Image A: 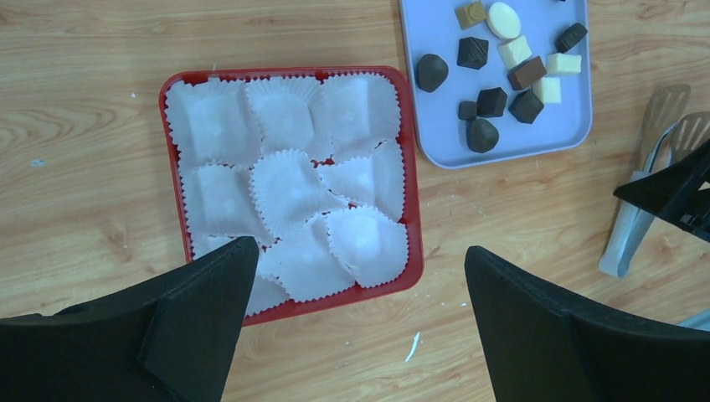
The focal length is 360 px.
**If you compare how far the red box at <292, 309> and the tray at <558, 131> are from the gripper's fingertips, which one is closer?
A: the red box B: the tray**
A

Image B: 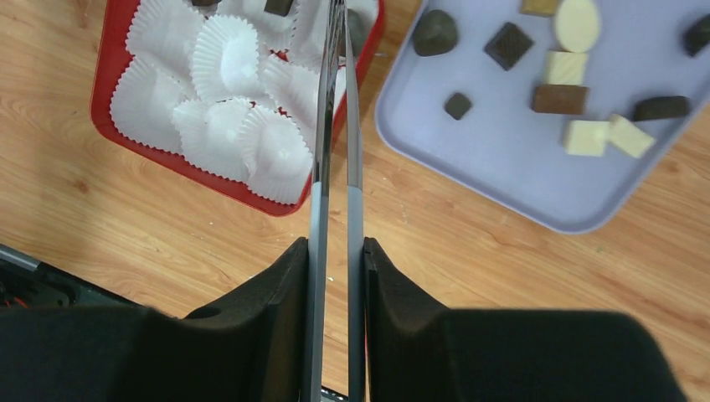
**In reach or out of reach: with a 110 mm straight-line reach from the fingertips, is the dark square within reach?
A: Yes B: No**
B

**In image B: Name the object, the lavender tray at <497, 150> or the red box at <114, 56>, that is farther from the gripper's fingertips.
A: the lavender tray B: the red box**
B

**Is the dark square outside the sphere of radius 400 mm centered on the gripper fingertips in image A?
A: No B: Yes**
A

